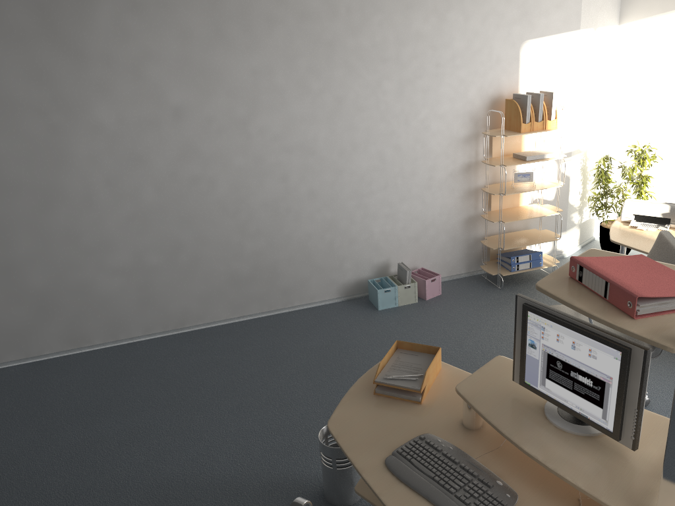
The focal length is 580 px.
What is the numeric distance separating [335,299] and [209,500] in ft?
7.99

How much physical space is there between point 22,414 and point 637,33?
6.11 meters

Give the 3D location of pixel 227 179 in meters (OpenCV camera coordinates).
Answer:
(-0.88, -0.59, 4.67)

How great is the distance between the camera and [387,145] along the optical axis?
4962 millimetres

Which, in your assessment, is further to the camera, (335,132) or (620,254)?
(335,132)

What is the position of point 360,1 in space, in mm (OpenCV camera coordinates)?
(176, -1944, 4518)

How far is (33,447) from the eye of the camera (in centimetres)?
364

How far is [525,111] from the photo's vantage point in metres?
4.87

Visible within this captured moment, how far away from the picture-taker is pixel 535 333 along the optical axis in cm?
213

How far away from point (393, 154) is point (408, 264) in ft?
3.42

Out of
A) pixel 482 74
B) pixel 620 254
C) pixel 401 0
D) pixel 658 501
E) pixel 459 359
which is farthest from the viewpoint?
pixel 482 74

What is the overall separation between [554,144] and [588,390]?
3928mm

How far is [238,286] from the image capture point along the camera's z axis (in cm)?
499

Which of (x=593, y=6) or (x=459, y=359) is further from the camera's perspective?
(x=593, y=6)

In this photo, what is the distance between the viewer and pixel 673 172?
5.67 metres

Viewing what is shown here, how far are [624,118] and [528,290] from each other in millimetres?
2145

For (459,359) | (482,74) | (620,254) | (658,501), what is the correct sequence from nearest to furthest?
(658,501) → (620,254) → (459,359) → (482,74)

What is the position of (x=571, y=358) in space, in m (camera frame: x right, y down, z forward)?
(0.81, 0.36, 2.01)

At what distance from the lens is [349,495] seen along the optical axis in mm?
2981

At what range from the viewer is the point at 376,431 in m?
2.40

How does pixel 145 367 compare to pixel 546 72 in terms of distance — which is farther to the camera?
pixel 546 72

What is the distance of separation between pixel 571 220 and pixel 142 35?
4258 millimetres

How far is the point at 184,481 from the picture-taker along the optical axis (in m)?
3.25
